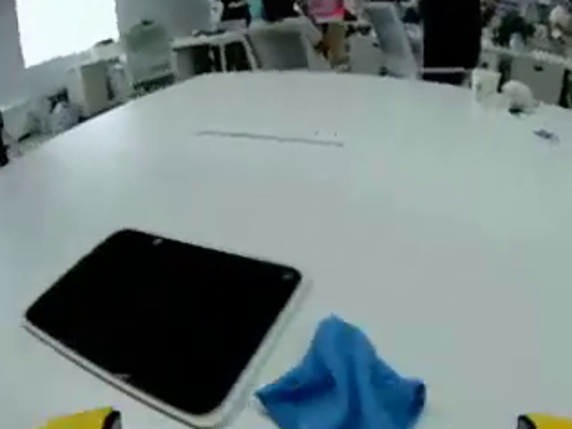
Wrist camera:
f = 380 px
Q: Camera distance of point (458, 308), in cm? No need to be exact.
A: 27cm.
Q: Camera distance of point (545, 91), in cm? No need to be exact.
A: 213cm.
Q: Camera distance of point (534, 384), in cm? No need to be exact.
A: 20cm.
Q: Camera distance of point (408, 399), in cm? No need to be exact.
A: 19cm.
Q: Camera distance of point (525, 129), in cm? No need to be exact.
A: 66cm.
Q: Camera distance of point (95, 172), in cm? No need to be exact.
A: 57cm.
